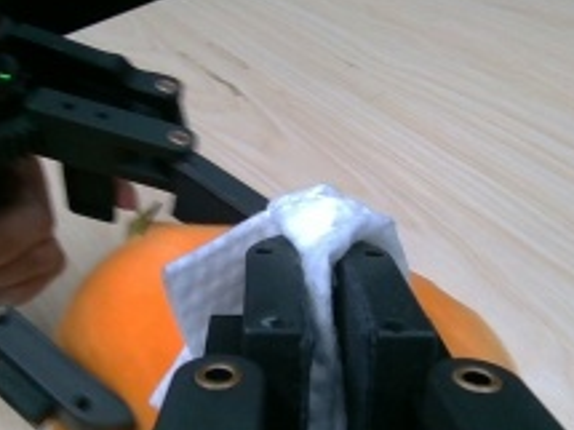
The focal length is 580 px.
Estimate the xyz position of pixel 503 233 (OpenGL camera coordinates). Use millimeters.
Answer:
(107, -10, -294)

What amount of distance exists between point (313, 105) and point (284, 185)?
0.085 metres

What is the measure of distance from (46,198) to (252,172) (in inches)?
6.20

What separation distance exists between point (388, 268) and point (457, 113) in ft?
1.013

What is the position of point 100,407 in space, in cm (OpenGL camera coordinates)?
(-4.2, -4.4, -12.7)

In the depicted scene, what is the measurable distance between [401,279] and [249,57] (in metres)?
0.394

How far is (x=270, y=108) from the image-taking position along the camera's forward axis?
15.63 inches

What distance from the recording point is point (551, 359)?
239 millimetres

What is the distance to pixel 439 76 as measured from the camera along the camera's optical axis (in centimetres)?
40.7

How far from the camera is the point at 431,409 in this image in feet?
0.216

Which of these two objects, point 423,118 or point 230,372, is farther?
point 423,118

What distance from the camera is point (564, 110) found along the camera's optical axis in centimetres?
36.4

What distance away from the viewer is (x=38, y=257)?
20.7 cm

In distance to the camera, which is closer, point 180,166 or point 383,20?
point 180,166

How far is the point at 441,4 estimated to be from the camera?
48.9cm

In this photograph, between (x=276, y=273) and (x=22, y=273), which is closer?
(x=276, y=273)

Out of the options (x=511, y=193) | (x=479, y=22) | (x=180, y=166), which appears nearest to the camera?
(x=180, y=166)

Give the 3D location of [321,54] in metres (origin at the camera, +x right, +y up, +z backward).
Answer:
(0.026, 0.121, -0.446)

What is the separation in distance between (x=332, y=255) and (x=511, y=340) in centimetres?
18.7

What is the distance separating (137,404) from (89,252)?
201mm

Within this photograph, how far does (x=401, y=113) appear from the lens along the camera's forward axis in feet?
1.243

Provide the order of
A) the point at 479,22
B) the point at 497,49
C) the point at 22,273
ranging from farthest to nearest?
the point at 479,22, the point at 497,49, the point at 22,273

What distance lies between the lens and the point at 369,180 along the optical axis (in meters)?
0.333
